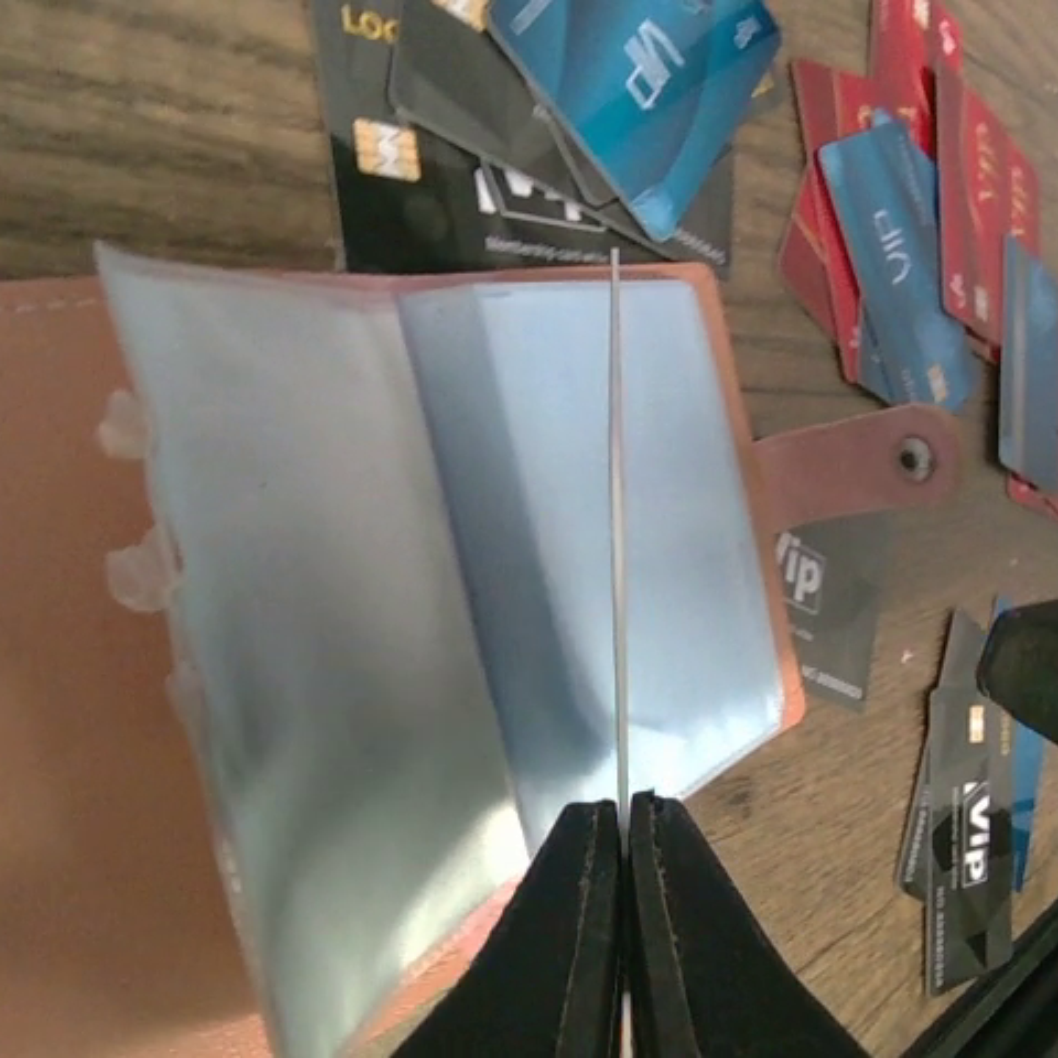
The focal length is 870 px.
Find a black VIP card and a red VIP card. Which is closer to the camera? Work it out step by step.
Black VIP card: pixel (827, 560), depth ≈ 21.9 cm
Red VIP card: pixel (975, 186), depth ≈ 29.0 cm
Compare the depths: 21.9 < 29.0
Closer to the camera: black VIP card
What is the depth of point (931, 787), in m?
0.245
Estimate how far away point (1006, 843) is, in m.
0.275
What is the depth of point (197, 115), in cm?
12.0
